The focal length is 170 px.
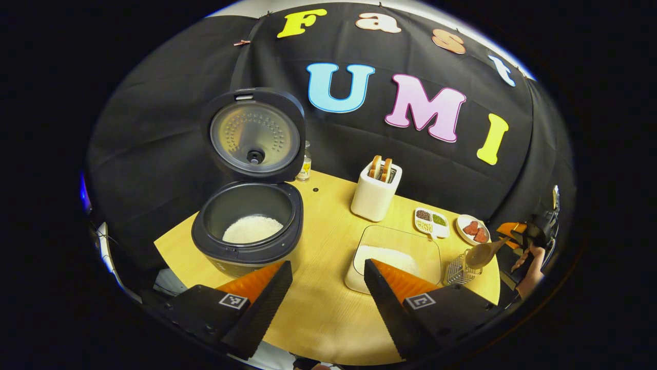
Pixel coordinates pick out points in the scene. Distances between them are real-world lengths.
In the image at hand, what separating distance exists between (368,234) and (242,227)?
33.7cm

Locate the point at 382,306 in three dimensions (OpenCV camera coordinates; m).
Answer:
(0.037, 0.094, 0.083)

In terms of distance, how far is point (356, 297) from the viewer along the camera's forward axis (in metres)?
0.297

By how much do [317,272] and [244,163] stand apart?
34.5 cm

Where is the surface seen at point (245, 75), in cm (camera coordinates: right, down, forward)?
(-51.6, -78.9, 67.0)

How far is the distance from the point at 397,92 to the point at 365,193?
51.2 cm

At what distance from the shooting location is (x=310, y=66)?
587mm

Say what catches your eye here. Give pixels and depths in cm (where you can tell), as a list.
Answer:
- white toaster (374, 192): 47.7 cm
- wire chopstick holder (459, 269)
- rice cooker (249, 231): 35.8 cm
- clear rice container (395, 256)

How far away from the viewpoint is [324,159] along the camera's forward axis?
80.0 cm

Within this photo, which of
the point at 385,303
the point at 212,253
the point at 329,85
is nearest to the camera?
the point at 385,303

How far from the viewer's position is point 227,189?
0.331 metres

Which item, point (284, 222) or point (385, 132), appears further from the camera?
point (385, 132)

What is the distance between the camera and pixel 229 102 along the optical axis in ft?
0.677

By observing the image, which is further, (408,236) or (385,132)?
(385,132)

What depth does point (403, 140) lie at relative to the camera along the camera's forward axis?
2.051 ft

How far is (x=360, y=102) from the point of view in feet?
2.019

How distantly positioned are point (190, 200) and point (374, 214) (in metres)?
0.967

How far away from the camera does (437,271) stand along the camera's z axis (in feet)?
1.124
